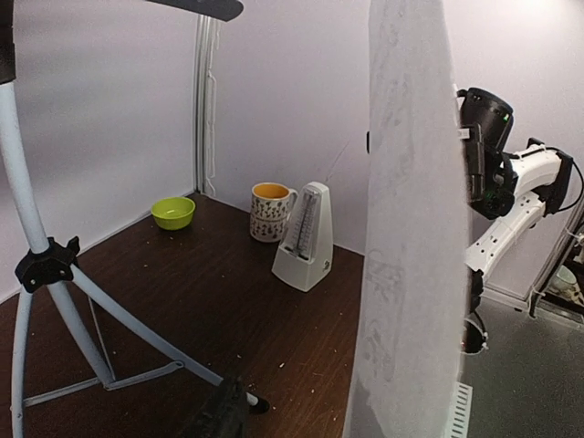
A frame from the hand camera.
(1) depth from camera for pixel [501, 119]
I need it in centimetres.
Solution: 26.0cm.
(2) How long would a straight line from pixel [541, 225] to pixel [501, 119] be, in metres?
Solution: 0.477m.
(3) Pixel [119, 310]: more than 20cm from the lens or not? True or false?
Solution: True.
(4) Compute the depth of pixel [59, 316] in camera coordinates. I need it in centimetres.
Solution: 43.3cm.
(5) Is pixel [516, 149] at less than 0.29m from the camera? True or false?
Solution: False.
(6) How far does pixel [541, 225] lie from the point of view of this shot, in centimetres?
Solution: 56.5cm.
